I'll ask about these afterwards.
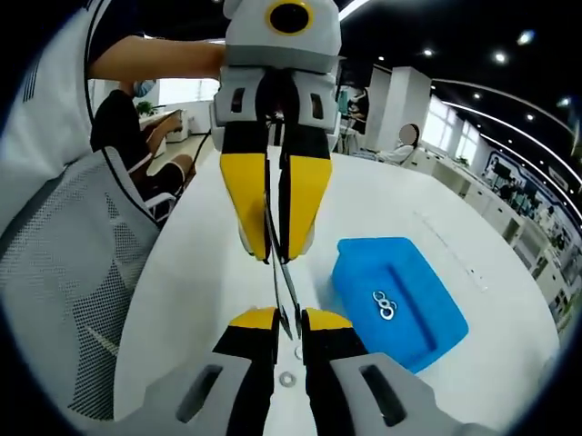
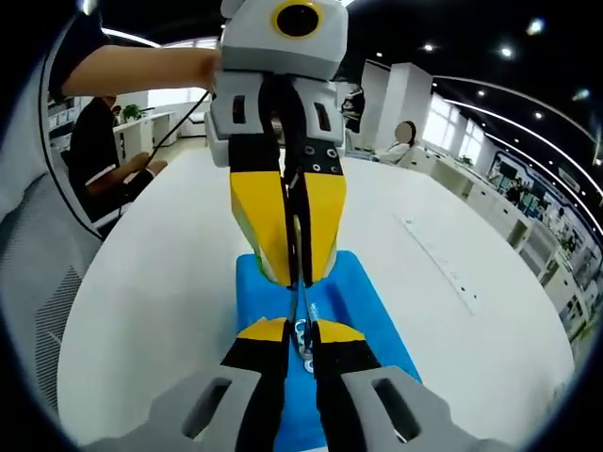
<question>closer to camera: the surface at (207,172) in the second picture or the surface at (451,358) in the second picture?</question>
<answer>the surface at (451,358) in the second picture</answer>
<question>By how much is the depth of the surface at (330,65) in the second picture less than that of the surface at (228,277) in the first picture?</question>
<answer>11.9 centimetres</answer>
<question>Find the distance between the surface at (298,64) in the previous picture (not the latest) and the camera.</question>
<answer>9.9 centimetres</answer>
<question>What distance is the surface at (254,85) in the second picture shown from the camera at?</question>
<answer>9.3 centimetres</answer>
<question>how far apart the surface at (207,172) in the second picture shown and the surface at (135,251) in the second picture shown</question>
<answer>30.0 centimetres</answer>
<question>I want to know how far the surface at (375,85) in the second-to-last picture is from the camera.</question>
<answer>327.4 centimetres</answer>
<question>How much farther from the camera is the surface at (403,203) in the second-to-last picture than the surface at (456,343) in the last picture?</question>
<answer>31.4 centimetres</answer>
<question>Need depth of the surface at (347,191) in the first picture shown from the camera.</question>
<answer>47.4 centimetres</answer>
